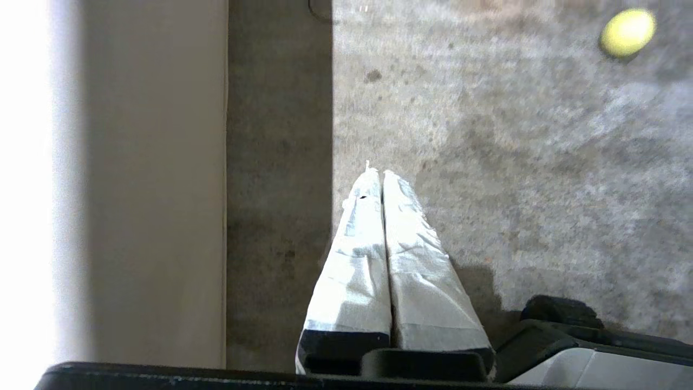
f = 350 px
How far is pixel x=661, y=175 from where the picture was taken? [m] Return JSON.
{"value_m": 0.589}
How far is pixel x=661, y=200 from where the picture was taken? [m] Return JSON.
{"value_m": 0.589}
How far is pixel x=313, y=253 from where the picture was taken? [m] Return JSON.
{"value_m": 0.590}
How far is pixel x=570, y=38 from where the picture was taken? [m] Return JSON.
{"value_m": 0.585}
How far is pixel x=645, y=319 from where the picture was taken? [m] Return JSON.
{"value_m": 0.592}
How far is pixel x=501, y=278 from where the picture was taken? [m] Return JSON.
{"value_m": 0.592}
